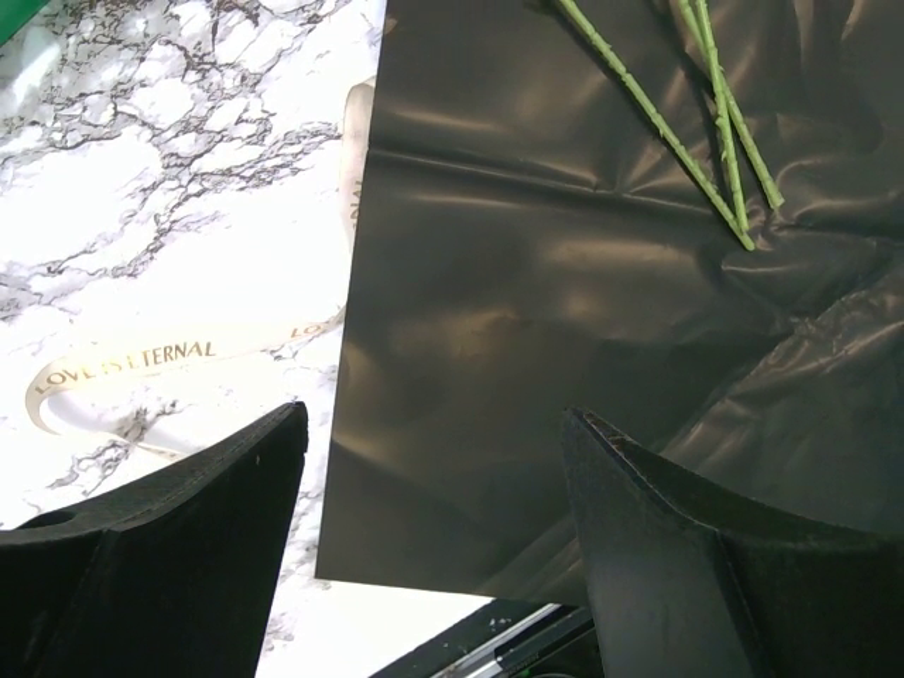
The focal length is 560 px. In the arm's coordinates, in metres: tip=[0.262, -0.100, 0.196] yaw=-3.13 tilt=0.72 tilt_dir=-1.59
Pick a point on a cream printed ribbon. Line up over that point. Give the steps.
Cream printed ribbon: pixel (180, 346)
Spot straight below the gripper: (437, 331)
Gap right in the image ≈ -0.153 m
Gap up in the image ≈ -0.008 m
Image right, in the arm's axes = (cos(yaw), sin(yaw)) = (cos(-3.13), sin(-3.13)) = (-1.000, -0.012)
Image up, in the arm's axes = (-sin(yaw), cos(yaw)) = (0.012, -1.000)
Move = gap right * image right + gap up * image up = -0.153 * (-1.000, -0.012) + (-0.008) * (0.012, -1.000) = (0.153, 0.010) m
Target = tip + move = (0.262, -0.100) + (0.153, 0.010) = (0.415, -0.090) m
Length of the move = sqrt(0.153^2 + 0.010^2) = 0.153 m
Lined up already (within 0.02 m)? 0.153 >= 0.02, so no
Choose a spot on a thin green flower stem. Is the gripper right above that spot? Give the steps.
Thin green flower stem: pixel (641, 98)
Spot straight below the gripper: (437, 331)
Gap right in the image ≈ 0.112 m
Gap up in the image ≈ 0.129 m
Image right, in the arm's axes = (cos(yaw), sin(yaw)) = (cos(-3.13), sin(-3.13)) = (-1.000, -0.012)
Image up, in the arm's axes = (-sin(yaw), cos(yaw)) = (0.012, -1.000)
Move = gap right * image right + gap up * image up = 0.112 * (-1.000, -0.012) + 0.129 * (0.012, -1.000) = (-0.110, -0.130) m
Target = tip + move = (0.262, -0.100) + (-0.110, -0.130) = (0.152, -0.230) m
Length of the move = sqrt((-0.110)^2 + (-0.130)^2) = 0.170 m
Lined up (within 0.02 m)? 0.170 >= 0.02, so no
